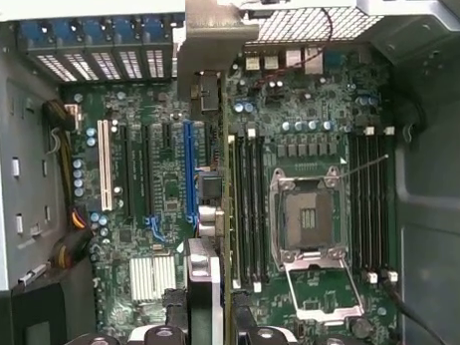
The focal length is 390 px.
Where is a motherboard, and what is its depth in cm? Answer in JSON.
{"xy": [303, 168], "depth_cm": 38.9}
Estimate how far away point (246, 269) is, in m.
0.387
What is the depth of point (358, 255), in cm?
39.1
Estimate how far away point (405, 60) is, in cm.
32.9
